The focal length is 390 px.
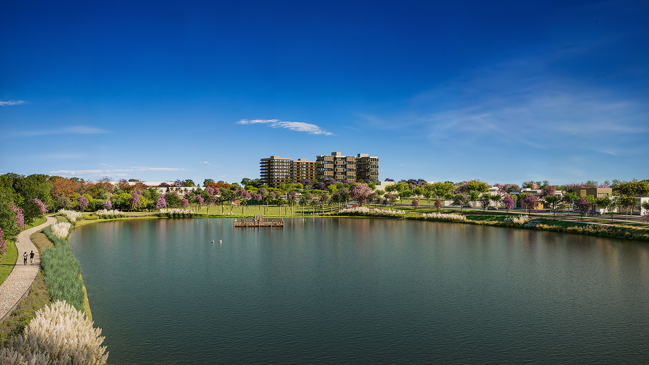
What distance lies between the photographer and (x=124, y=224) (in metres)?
79.6

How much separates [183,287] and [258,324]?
10.8 m

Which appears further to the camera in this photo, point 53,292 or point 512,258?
point 512,258

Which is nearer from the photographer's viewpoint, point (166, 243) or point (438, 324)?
point (438, 324)

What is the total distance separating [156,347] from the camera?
20.3 m

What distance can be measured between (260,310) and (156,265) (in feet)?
61.9

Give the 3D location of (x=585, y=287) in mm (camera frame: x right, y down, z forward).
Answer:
(21505, 8691, 31859)

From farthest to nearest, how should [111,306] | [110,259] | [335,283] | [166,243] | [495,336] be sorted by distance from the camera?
[166,243] > [110,259] > [335,283] > [111,306] > [495,336]

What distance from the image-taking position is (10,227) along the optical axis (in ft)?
106

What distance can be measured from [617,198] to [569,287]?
61.7m

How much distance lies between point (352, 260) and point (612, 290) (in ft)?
76.4

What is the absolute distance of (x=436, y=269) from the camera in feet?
127

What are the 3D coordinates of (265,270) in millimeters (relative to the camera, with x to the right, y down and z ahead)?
(-5749, 8637, 37875)

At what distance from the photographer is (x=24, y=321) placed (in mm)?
20531

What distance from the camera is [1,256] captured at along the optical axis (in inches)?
1063

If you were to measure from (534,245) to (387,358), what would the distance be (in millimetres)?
43650

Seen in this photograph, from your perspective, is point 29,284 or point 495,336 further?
point 29,284

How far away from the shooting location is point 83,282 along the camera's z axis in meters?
32.1

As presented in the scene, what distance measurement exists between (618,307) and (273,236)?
156ft

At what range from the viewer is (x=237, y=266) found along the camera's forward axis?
39.9 metres

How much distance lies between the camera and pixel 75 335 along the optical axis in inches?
690

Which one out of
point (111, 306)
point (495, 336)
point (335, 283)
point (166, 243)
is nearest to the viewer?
point (495, 336)

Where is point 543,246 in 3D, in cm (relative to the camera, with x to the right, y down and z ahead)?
(2991, 878, 5272)
